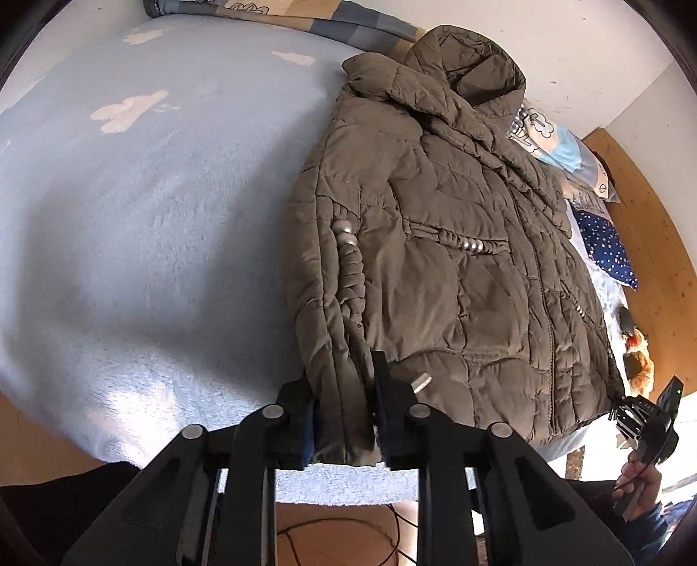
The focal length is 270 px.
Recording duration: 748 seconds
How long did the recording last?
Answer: The recording lasted 748 seconds.
If you stretched a string from the light blue fleece blanket seen at 153,218 straight to pixel 188,301, how long would it be? Reply in plain English.
Answer: Approximately 65 mm.
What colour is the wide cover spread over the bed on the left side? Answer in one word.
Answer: Blue
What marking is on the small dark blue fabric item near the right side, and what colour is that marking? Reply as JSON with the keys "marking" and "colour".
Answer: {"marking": "small spots", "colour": "white"}
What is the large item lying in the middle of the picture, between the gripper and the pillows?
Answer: It is a quilted puffer jacket with a hood.
